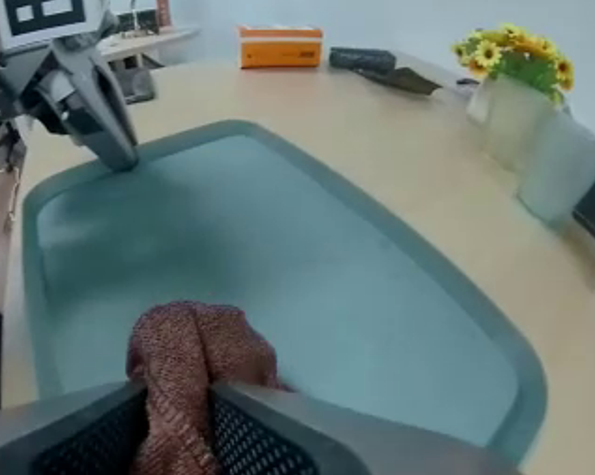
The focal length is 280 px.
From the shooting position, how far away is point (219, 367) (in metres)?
0.108

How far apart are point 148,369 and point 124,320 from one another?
0.057 metres

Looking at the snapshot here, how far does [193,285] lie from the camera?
0.158 metres

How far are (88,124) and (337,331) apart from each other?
0.224 m

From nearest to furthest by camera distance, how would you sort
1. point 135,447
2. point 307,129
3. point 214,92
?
point 135,447 < point 307,129 < point 214,92

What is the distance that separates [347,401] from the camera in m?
0.134

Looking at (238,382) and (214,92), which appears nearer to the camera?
(238,382)

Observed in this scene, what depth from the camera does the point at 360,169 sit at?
0.280m

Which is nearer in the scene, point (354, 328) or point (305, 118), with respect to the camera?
point (354, 328)

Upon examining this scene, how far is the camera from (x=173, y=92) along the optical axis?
375 millimetres

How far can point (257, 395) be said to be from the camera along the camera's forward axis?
0.295ft

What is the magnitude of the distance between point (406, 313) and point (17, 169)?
224.9cm

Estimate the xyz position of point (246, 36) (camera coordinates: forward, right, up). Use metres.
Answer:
(0.438, -0.064, 0.353)

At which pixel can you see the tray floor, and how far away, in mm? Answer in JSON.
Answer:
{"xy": [333, 275], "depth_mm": 185}

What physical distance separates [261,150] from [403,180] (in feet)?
0.454

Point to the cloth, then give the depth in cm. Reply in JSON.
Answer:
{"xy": [186, 345], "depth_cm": 10.3}

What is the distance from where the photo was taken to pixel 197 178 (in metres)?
0.228

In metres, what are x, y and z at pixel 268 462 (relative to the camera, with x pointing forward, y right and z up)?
(0.066, -0.003, -0.061)

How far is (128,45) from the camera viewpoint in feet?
2.291
